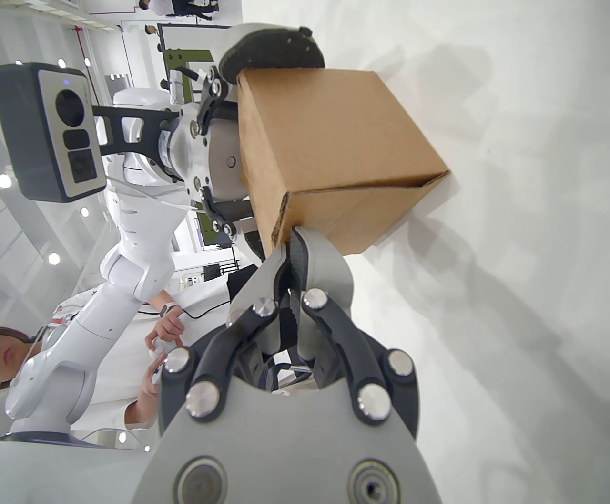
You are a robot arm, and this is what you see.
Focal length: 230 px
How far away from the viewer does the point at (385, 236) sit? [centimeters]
Around 15.3 cm.
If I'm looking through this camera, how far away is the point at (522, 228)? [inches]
Around 3.0 in.
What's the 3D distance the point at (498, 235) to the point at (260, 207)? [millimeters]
Around 112 mm.
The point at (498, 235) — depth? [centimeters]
Around 8.6 cm.
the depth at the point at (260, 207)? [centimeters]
Around 12.9 cm.
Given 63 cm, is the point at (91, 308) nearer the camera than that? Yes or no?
Yes.
